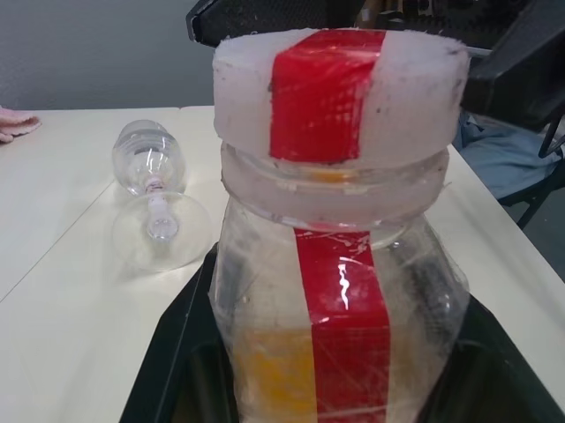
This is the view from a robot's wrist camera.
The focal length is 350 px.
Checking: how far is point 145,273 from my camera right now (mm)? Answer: Roughly 275 mm.
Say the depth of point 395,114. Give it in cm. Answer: Looks like 5.6 cm.
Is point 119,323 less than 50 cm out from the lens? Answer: Yep.
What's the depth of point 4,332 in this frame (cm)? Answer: 23.4 cm from the camera.
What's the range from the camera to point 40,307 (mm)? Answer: It's roughly 252 mm from the lens.
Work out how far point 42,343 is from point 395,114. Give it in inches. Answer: That's roughly 10.5 in.
